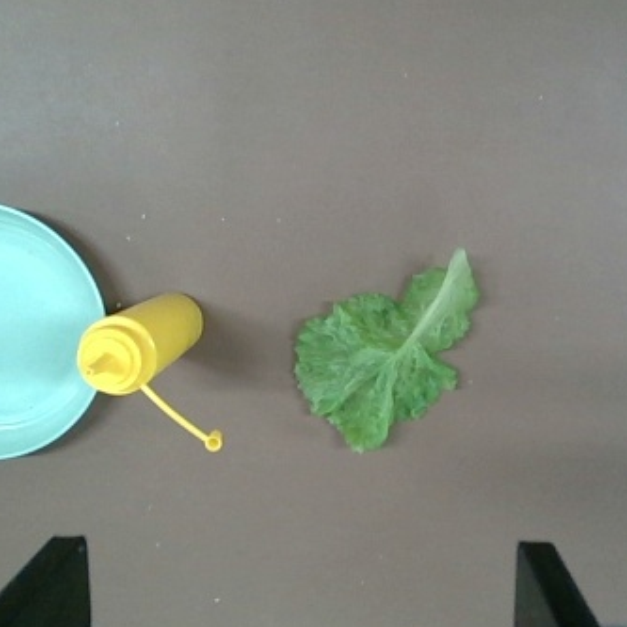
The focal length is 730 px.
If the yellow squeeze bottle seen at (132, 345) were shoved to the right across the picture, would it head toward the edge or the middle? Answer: the middle
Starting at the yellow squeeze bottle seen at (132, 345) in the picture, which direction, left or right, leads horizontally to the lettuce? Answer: right
